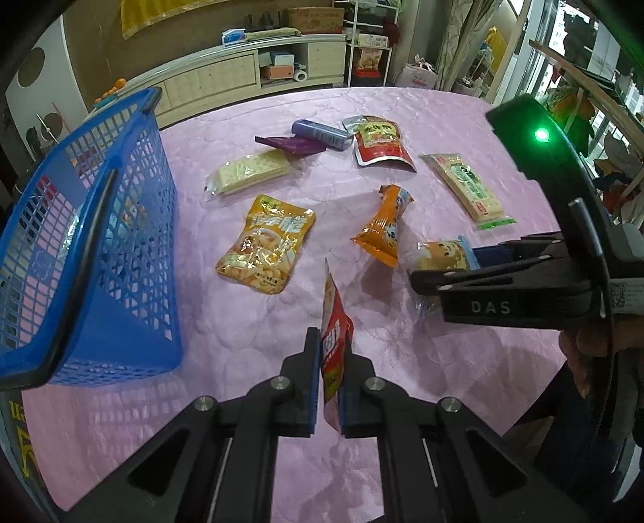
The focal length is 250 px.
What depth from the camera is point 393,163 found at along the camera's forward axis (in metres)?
0.273

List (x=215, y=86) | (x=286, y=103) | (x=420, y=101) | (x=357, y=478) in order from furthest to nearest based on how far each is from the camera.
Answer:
(x=215, y=86) > (x=420, y=101) > (x=286, y=103) > (x=357, y=478)

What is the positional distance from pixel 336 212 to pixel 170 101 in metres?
1.512

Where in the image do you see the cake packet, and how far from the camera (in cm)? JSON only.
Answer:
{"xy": [440, 255], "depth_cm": 17.7}

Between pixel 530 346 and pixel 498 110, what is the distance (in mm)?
208

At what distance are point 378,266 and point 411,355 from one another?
7.7cm

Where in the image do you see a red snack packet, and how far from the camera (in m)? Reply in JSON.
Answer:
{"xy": [336, 317], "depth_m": 0.101}

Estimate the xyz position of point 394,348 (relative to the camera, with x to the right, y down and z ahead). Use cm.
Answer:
(4.9, 5.6, 16.8)

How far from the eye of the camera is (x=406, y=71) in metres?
1.261

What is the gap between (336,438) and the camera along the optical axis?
136 mm

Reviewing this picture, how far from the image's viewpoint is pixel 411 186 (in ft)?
0.832

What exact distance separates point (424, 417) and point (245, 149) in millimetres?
325

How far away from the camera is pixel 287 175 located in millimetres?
252

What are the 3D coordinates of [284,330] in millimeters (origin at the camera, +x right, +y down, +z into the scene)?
(-30, 43, 172)

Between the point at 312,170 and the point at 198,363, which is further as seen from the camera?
the point at 312,170

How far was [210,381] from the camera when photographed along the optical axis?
0.149m

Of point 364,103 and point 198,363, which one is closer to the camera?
point 198,363

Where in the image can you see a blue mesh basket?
(100,250)

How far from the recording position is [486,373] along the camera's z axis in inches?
6.19

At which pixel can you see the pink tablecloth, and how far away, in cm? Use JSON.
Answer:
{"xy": [402, 112], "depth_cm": 35.7}

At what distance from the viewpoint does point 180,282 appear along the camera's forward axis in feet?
0.607
